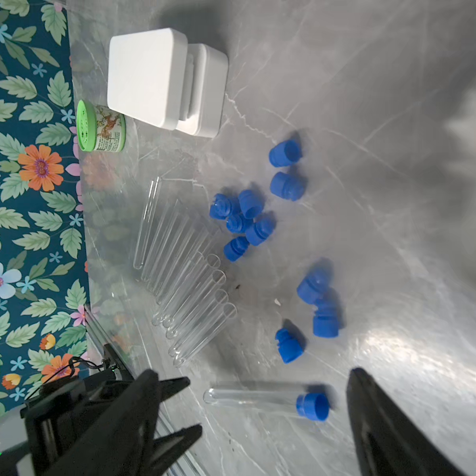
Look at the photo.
### The blue stopper at (313,407): lateral and vertical shift needed to align the TCP?
(1) left by 4 cm / down by 9 cm (2) left by 4 cm / up by 9 cm (3) right by 4 cm / up by 9 cm (4) right by 4 cm / down by 9 cm
(4) right by 4 cm / down by 9 cm

### Tool tip moves 6.6 cm along its heading. Still short of the blue stopper at (313,407) afterwards?
(1) Yes (2) No
(2) No

